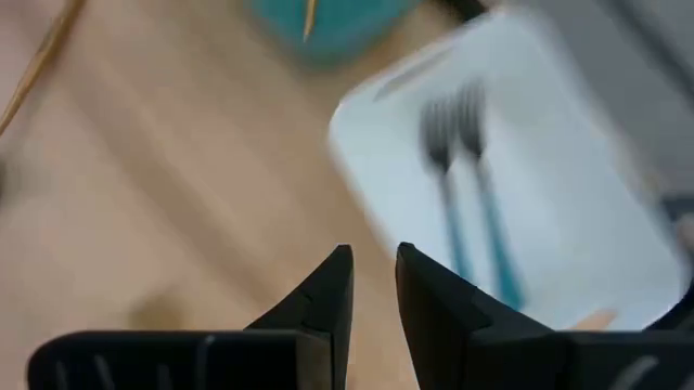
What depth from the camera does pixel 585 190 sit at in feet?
0.760

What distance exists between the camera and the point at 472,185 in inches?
10.59

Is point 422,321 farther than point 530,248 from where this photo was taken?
No

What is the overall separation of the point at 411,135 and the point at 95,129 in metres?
0.237

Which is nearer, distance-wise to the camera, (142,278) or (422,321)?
(422,321)

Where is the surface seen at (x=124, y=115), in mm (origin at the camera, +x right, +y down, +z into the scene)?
(-166, -61, 262)

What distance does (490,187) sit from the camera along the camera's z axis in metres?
0.269

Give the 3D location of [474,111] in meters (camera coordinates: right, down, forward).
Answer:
(0.099, -0.065, 0.267)

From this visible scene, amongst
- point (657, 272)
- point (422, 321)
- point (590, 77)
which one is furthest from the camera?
point (590, 77)

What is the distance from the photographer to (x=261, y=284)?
26.2 centimetres

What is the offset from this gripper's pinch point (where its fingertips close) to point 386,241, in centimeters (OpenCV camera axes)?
(2.2, 1.5, 15.8)

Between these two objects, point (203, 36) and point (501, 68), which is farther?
point (203, 36)

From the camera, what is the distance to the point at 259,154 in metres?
0.267

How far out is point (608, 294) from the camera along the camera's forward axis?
21.6 cm

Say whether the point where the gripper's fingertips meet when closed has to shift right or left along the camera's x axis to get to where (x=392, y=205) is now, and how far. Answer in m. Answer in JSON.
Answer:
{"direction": "right", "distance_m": 0.026}

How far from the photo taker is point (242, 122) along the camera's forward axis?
0.877 feet

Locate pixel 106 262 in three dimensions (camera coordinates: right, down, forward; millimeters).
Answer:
(-175, 49, 256)

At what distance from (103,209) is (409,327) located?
0.256m

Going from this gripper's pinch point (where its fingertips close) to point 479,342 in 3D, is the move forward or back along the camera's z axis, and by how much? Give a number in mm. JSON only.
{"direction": "back", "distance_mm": 51}

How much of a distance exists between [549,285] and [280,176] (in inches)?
8.28

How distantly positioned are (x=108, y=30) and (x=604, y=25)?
15.92 inches

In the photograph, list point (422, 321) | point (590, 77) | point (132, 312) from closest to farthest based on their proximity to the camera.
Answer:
point (422, 321) → point (132, 312) → point (590, 77)

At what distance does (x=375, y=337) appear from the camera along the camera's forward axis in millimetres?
265

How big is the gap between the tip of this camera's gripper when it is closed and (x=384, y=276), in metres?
0.165

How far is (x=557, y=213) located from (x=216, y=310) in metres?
0.260

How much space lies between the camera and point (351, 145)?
26.8cm

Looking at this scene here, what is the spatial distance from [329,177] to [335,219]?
33 mm
